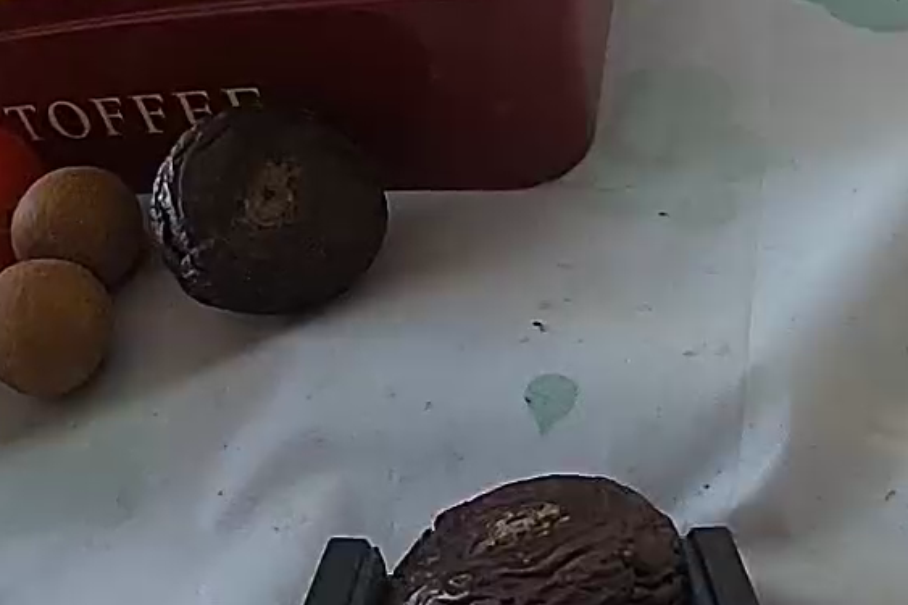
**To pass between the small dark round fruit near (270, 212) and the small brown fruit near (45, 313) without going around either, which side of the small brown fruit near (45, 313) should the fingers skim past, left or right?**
right

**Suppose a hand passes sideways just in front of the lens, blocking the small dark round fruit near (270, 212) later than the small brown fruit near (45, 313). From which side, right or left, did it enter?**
left

